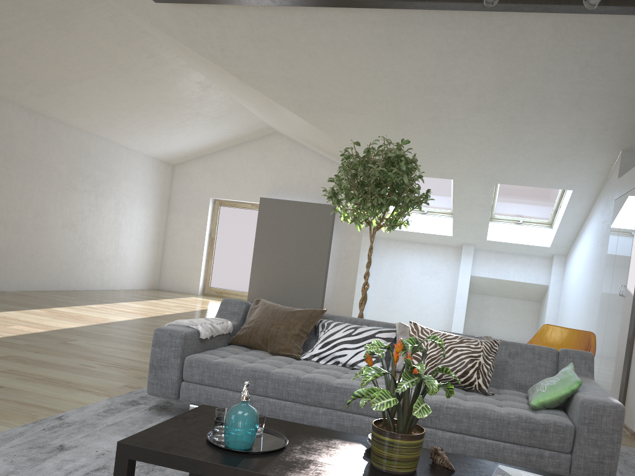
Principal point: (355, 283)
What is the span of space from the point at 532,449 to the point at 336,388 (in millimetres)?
1026

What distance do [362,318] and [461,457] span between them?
1673 mm

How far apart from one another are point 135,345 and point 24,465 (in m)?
3.11

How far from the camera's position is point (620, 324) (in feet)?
18.5

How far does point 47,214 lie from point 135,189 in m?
2.33

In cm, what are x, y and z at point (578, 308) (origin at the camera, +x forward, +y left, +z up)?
(792, -321, -36)

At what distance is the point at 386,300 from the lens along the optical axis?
10323 mm

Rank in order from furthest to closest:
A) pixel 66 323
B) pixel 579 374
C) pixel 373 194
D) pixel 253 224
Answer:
pixel 253 224, pixel 66 323, pixel 373 194, pixel 579 374

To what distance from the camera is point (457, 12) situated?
525 cm

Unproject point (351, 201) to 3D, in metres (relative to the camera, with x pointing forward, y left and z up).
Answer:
(3.93, 0.03, 0.59)

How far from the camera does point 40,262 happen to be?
8.89 m

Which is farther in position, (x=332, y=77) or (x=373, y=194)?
(x=332, y=77)

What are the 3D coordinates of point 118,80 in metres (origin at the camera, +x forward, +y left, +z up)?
(8.09, 3.49, 2.98)

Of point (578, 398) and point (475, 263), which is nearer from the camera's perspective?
point (578, 398)

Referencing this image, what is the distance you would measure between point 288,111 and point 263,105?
0.99 m

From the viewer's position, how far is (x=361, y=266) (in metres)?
10.3

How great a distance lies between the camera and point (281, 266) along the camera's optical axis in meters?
11.3

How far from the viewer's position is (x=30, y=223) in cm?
858

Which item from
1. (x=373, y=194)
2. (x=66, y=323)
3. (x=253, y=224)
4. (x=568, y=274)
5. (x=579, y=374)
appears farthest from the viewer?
(x=253, y=224)

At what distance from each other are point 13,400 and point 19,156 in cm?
642

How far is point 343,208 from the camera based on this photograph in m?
4.01

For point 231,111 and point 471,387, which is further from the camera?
point 231,111

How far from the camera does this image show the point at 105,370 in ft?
13.7
